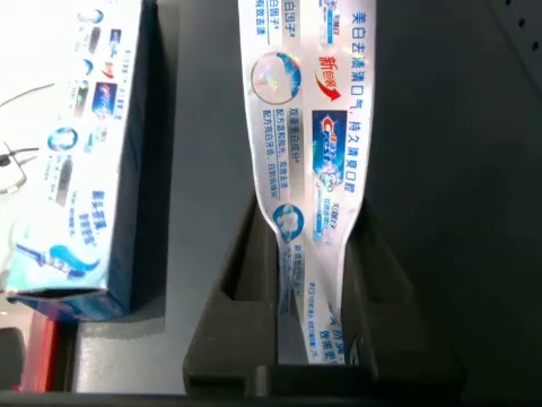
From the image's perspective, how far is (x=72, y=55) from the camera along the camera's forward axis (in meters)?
0.169

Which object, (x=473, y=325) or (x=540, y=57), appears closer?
(x=473, y=325)

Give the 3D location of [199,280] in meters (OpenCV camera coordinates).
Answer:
(-0.033, 0.036, 0.170)

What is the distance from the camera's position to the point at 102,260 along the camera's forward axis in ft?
0.419

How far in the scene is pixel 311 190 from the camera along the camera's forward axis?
0.095m

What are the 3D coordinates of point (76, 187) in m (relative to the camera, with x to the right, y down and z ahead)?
(-0.073, -0.006, 0.138)

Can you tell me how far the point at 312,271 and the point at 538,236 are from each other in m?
0.167

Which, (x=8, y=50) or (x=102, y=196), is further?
(x=8, y=50)

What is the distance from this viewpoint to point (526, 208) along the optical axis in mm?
209

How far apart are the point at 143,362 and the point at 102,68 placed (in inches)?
5.14

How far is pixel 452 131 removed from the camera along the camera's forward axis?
23.1 centimetres

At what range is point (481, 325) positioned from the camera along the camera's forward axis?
0.583 feet

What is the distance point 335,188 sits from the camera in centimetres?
9.4

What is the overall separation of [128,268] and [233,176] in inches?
2.77

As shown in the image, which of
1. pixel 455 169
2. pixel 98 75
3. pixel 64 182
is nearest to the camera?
pixel 64 182

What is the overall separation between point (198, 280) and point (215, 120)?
0.308 ft

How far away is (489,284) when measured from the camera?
187mm

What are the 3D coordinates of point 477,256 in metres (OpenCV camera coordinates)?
(0.108, 0.028, 0.193)

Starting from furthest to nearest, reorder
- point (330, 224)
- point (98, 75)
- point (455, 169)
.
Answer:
point (455, 169), point (98, 75), point (330, 224)

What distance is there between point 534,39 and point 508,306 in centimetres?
18.5

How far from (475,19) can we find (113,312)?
321 millimetres

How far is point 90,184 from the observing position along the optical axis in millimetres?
140

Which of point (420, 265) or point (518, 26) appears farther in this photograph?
point (518, 26)
